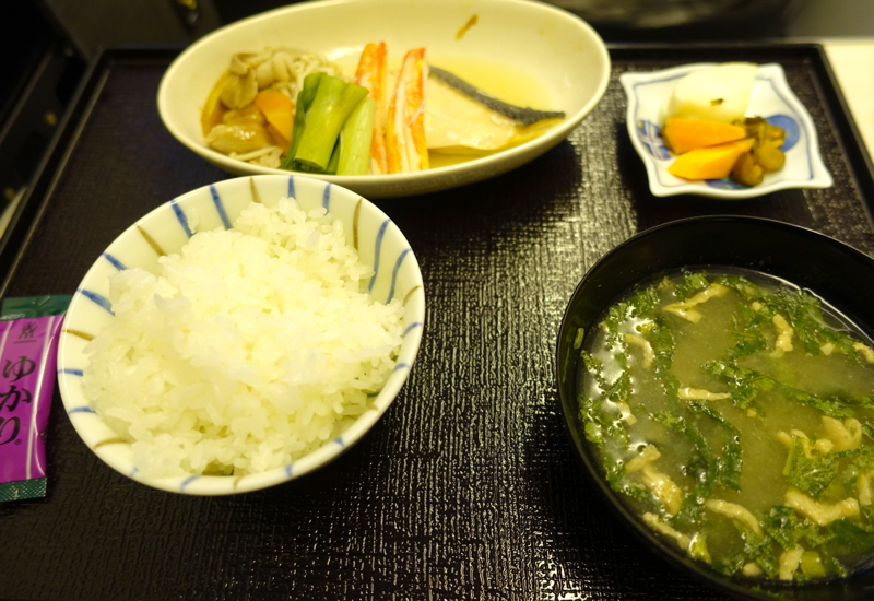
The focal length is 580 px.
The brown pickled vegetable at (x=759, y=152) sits 0.226 m from the camera.
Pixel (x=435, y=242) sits 0.230 m from the camera.
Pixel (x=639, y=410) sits 0.171 m from the camera.
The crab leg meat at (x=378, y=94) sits 0.262 m from the camera.
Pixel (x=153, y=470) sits 0.139 m from the camera.
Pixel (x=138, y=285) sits 0.159 m from the camera.
